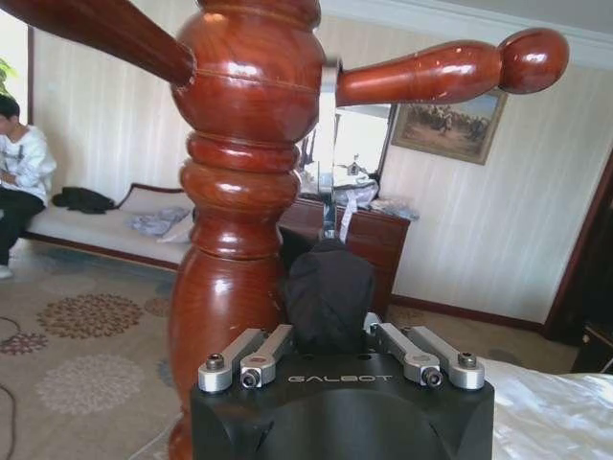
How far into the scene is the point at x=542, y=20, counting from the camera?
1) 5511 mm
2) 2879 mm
2
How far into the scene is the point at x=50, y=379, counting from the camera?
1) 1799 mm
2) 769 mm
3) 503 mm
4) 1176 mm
1
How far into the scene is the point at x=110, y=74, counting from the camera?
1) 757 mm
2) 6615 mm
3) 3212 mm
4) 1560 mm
3
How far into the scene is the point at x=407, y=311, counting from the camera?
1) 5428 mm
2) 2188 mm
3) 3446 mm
3
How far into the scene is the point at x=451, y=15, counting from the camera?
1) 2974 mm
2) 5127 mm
1
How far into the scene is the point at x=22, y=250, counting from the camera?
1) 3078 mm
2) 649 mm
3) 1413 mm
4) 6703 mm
1
